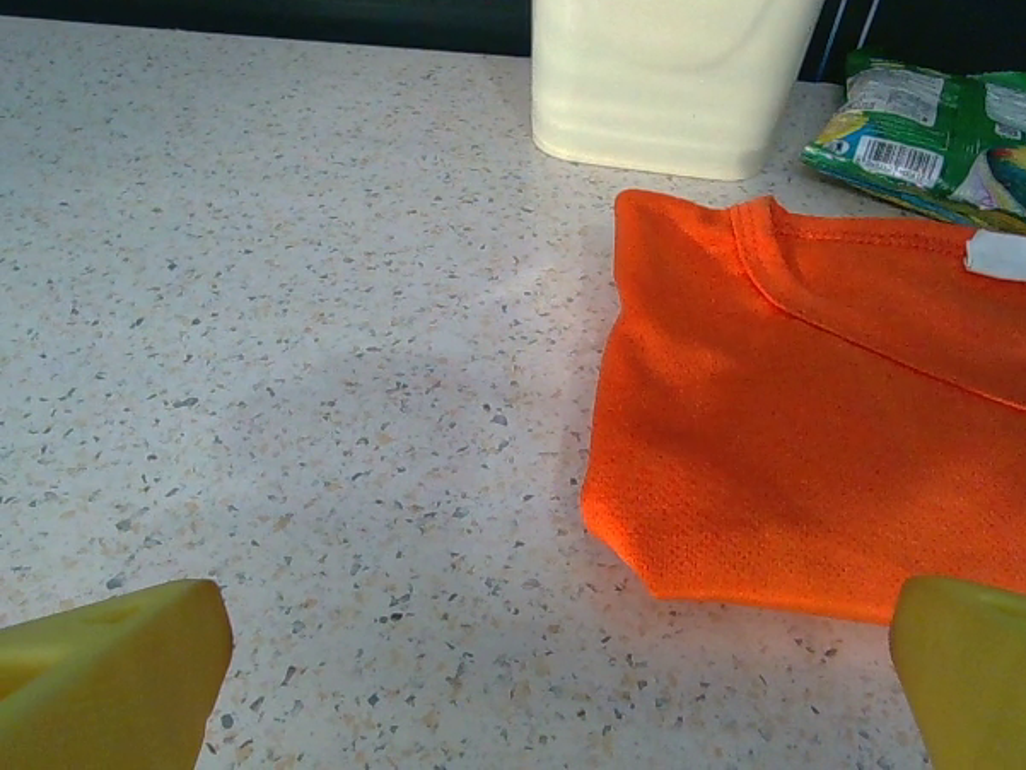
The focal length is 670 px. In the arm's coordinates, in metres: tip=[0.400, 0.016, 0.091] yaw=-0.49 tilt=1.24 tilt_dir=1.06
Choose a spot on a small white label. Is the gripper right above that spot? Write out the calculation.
Small white label: pixel (1004, 256)
Spot straight below the gripper: (534, 769)
Gap right in the image ≈ 0.155 m
Gap up in the image ≈ 0.144 m
Image right, in the arm's axes = (cos(yaw), sin(yaw)) = (cos(-0.49), sin(-0.49)) = (0.882, -0.471)
Image up, in the arm's axes = (-sin(yaw), cos(yaw)) = (0.471, 0.882)
Move = gap right × image right + gap up × image up = 0.155 × (0.882, -0.471) + 0.144 × (0.471, 0.882) = (0.205, 0.054) m
New position = tip + move = (0.400, 0.016) + (0.205, 0.054) = (0.605, 0.070) m
Distance to move = √(0.205² + 0.054²) = 0.212 m
Lined up (within 0.02 m)? 0.212 ≥ 0.02, so no
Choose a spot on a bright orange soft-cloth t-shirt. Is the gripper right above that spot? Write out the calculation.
Bright orange soft-cloth t-shirt: pixel (820, 446)
Spot straight below the gripper: (534, 769)
Gap right in the image ≈ 0.074 m
Gap up in the image ≈ 0.071 m
Image right, in the arm's axes = (cos(yaw), sin(yaw)) = (cos(-0.49), sin(-0.49)) = (0.882, -0.471)
Image up, in the arm's axes = (-sin(yaw), cos(yaw)) = (0.471, 0.882)
Move = gap right × image right + gap up × image up = 0.074 × (0.882, -0.471) + 0.071 × (0.471, 0.882) = (0.099, 0.028) m
New position = tip + move = (0.400, 0.016) + (0.099, 0.028) = (0.499, 0.044) m
Distance to move = √(0.099² + 0.028²) = 0.103 m
Lined up (within 0.02 m)? 0.103 ≥ 0.02, so no
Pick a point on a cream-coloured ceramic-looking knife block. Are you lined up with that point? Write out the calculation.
Cream-coloured ceramic-looking knife block: pixel (683, 53)
Spot straight below the gripper: (534, 769)
Gap right in the image ≈ 0.054 m
Gap up in the image ≈ 0.239 m
Image right, in the arm's axes = (cos(yaw), sin(yaw)) = (cos(-0.49), sin(-0.49)) = (0.882, -0.471)
Image up, in the arm's axes = (-sin(yaw), cos(yaw)) = (0.471, 0.882)
Move = gap right × image right + gap up × image up = 0.054 × (0.882, -0.471) + 0.239 × (0.471, 0.882) = (0.160, 0.185) m
New position = tip + move = (0.400, 0.016) + (0.160, 0.185) = (0.560, 0.201) m
Distance to move = √(0.160² + 0.185²) = 0.245 m
Lined up (within 0.02 m)? 0.245 ≥ 0.02, so no
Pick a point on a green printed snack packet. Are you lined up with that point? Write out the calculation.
Green printed snack packet: pixel (956, 122)
Spot straight below the gripper: (534, 769)
Gap right in the image ≈ 0.196 m
Gap up in the image ≈ 0.266 m
Image right, in the arm's axes = (cos(yaw), sin(yaw)) = (cos(-0.49), sin(-0.49)) = (0.882, -0.471)
Image up, in the arm's axes = (-sin(yaw), cos(yaw)) = (0.471, 0.882)
Move = gap right × image right + gap up × image up = 0.196 × (0.882, -0.471) + 0.266 × (0.471, 0.882) = (0.298, 0.142) m
New position = tip + move = (0.400, 0.016) + (0.298, 0.142) = (0.698, 0.158) m
Distance to move = √(0.298² + 0.142²) = 0.330 m
Lined up (within 0.02 m)? 0.330 ≥ 0.02, so no
